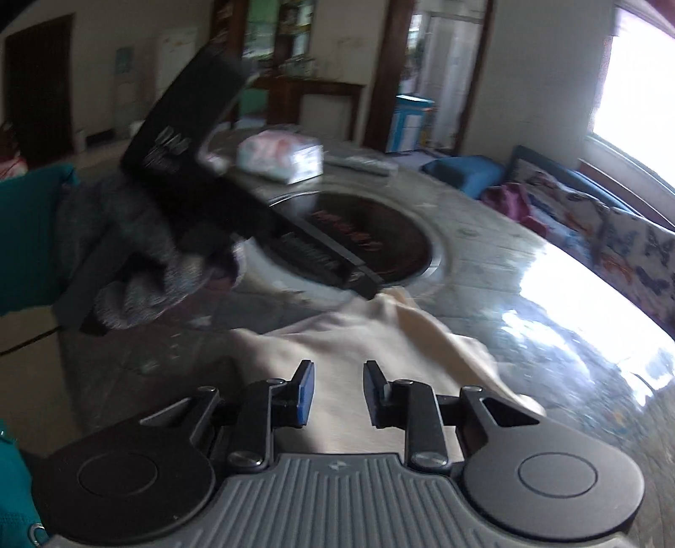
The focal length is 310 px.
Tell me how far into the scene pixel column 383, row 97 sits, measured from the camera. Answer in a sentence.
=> Its depth is about 2.12 metres.
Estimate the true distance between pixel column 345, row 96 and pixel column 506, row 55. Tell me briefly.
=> Straight line: 1.31 metres.
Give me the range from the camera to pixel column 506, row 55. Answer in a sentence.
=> I'd estimate 1.29 metres.
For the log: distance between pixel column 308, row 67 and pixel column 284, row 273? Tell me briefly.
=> Roughly 2.54 metres in a straight line.
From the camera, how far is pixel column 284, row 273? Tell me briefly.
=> Maybe 0.31 metres.
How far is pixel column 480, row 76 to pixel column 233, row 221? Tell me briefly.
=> Somewhere around 2.11 metres.
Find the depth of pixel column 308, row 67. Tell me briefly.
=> Somewhere near 2.07 metres.
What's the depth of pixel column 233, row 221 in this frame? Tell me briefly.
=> Looks like 0.15 metres.
